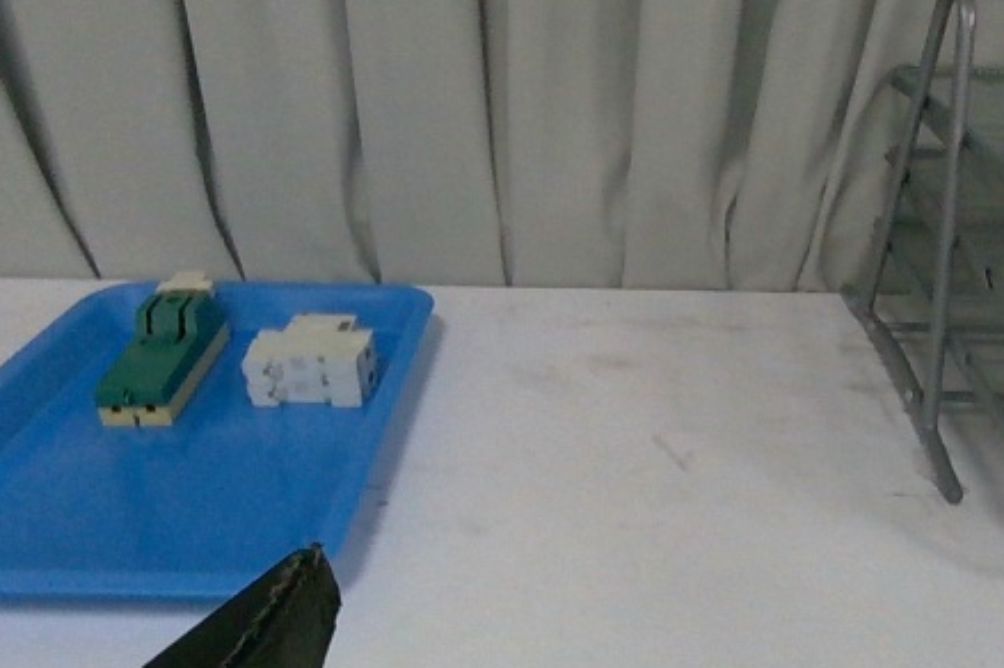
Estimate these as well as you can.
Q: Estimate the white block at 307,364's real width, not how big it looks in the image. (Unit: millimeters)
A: 84 mm
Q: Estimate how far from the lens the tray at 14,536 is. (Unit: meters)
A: 0.489 m
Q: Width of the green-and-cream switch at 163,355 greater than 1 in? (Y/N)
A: Y
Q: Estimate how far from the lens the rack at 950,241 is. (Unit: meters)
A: 0.525 m
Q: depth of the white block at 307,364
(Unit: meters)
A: 0.582 m
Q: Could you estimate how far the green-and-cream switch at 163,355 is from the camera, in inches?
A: 23.7 in
